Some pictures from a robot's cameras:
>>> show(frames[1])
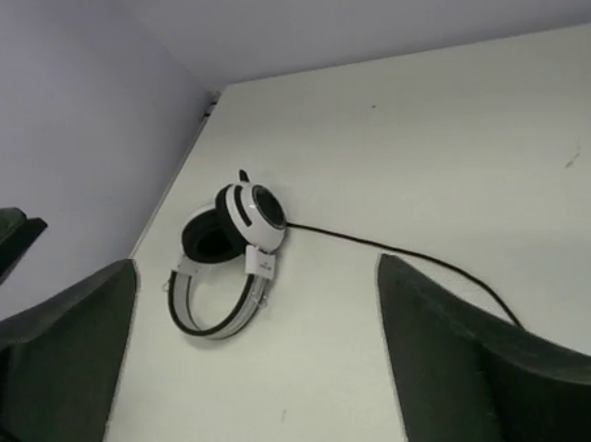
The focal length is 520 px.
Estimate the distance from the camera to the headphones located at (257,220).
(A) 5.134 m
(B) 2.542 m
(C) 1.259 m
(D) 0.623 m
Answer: (D) 0.623 m
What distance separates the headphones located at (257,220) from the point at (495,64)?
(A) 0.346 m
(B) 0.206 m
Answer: (A) 0.346 m
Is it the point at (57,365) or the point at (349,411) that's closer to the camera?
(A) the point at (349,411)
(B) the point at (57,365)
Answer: (B) the point at (57,365)
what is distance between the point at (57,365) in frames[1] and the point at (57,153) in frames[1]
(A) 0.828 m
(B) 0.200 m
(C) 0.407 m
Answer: (A) 0.828 m
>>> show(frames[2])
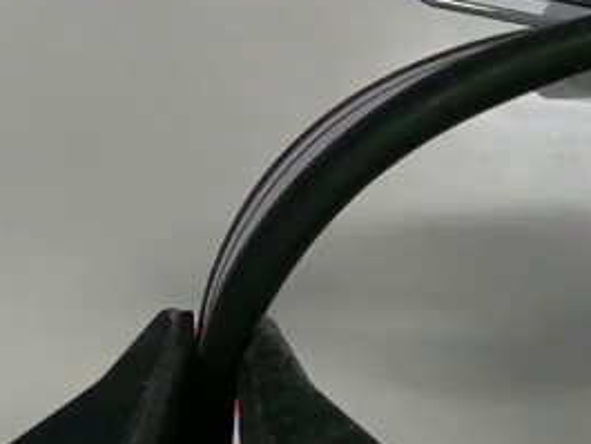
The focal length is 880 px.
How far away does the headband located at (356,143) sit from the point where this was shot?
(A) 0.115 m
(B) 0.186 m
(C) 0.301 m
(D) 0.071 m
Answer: (A) 0.115 m
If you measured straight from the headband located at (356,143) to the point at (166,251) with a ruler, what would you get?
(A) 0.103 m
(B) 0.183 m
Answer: (B) 0.183 m
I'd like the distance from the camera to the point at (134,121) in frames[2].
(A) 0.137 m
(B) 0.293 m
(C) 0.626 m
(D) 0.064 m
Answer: (B) 0.293 m
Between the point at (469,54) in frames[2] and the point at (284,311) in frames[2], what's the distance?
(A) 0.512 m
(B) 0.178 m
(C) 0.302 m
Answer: (B) 0.178 m
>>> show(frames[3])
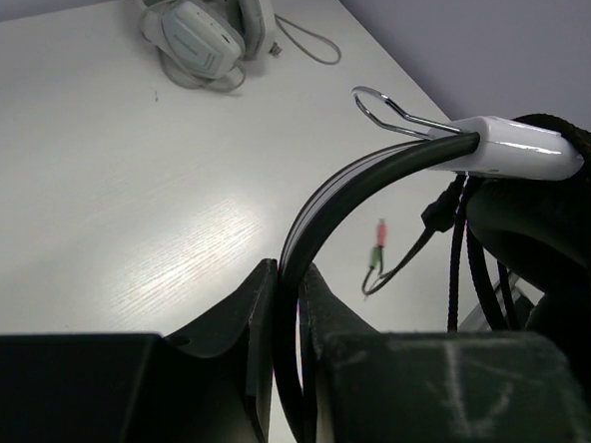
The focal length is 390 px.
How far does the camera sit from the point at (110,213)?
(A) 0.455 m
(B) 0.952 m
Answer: (A) 0.455 m
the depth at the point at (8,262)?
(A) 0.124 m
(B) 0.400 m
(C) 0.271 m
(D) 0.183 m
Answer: (B) 0.400 m
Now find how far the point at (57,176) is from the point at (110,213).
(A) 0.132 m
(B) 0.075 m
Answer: (B) 0.075 m
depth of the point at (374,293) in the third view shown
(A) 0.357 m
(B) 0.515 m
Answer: (B) 0.515 m
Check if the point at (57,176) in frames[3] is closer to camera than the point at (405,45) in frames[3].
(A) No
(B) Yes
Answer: (B) Yes
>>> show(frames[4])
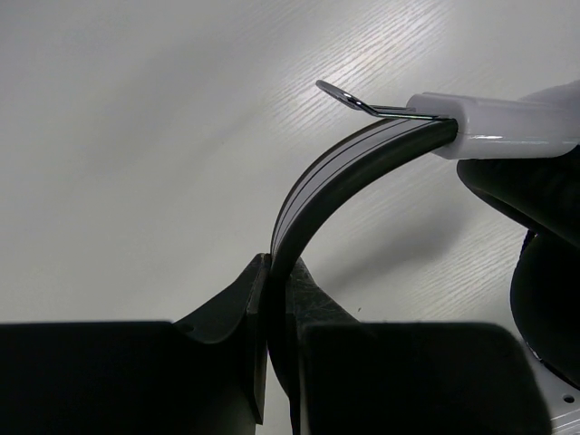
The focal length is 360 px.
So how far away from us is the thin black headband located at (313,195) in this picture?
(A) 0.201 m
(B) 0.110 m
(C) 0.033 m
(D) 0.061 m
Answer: (B) 0.110 m
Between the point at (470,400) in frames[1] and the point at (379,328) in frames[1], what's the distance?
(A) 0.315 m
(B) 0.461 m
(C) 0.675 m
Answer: (B) 0.461 m
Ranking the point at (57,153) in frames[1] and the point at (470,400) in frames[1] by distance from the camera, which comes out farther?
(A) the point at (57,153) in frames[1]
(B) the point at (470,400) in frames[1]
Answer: (A) the point at (57,153) in frames[1]
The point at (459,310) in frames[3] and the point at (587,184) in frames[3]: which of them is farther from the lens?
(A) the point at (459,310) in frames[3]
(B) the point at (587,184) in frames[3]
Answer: (A) the point at (459,310) in frames[3]
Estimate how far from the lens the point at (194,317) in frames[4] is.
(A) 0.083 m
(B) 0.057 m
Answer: (A) 0.083 m
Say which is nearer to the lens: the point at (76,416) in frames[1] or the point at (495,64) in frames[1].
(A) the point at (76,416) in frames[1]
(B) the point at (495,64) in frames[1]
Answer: (A) the point at (76,416) in frames[1]
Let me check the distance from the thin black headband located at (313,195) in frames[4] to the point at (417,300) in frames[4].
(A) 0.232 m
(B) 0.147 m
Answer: (A) 0.232 m
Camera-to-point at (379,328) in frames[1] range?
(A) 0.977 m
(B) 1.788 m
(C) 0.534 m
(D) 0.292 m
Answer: (C) 0.534 m
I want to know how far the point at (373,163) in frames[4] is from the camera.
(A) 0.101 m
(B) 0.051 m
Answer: (A) 0.101 m
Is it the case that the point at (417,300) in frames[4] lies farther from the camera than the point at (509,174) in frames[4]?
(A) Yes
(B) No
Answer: (A) Yes
